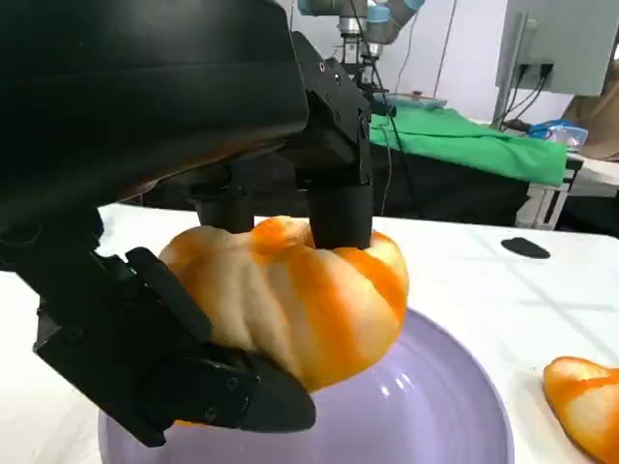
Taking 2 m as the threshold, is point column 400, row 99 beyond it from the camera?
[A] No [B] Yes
[A]
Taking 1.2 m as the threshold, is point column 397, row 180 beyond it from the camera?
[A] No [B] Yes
[A]
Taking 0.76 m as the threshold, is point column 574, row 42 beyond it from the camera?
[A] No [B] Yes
[B]
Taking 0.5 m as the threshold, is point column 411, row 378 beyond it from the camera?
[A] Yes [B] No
[B]
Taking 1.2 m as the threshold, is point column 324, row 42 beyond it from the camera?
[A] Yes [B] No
[A]
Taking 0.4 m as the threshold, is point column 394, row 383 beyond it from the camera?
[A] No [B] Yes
[A]
